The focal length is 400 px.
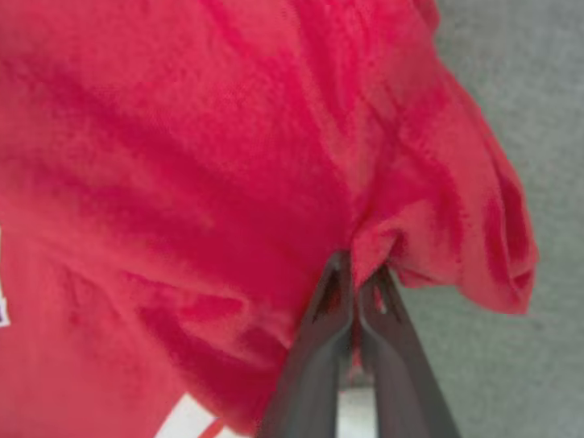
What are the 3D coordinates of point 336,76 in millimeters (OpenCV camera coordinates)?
(12, -37, 103)

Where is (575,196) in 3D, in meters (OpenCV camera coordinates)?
(0.083, -0.007, 0.104)

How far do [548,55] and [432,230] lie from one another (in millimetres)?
55

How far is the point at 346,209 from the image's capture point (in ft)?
0.348

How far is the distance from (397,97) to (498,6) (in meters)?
0.034

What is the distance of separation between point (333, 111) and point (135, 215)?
62 millimetres

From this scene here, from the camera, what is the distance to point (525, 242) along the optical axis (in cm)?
10.2

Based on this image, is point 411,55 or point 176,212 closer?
point 411,55

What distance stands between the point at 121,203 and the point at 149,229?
0.036 feet

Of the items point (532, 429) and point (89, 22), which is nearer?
point (89, 22)

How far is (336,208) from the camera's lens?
0.355ft

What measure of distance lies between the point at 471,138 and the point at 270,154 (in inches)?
2.13

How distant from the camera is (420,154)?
102 millimetres

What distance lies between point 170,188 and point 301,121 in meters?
0.042

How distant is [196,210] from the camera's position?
117 mm

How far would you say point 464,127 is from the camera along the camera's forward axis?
98mm

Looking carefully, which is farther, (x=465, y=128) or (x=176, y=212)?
(x=176, y=212)

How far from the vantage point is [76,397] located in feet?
0.493

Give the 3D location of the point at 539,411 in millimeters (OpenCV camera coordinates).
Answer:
(90, 71, 129)

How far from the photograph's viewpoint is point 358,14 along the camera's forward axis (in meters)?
0.097

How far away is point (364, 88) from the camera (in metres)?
0.100
